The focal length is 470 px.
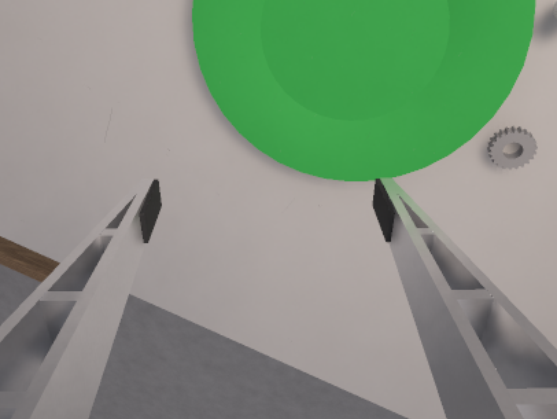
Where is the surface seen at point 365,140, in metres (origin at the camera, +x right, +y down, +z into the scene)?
(0.068, -0.054, 0.360)

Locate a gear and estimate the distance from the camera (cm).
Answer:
(519, 154), 34.6 cm

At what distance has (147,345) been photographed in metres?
2.073

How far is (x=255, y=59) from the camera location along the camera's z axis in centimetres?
34.2

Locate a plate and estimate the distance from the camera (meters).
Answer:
[364, 8], 0.309 meters

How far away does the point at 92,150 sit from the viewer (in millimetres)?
430

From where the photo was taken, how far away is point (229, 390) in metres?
2.135

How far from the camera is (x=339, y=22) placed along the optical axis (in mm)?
318

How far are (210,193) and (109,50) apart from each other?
0.494 ft

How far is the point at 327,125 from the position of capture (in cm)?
36.2

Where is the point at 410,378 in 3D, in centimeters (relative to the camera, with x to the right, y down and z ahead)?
(14.1, 17.8, 51.8)

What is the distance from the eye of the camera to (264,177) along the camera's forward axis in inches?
16.12

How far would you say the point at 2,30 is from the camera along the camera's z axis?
37.7 centimetres
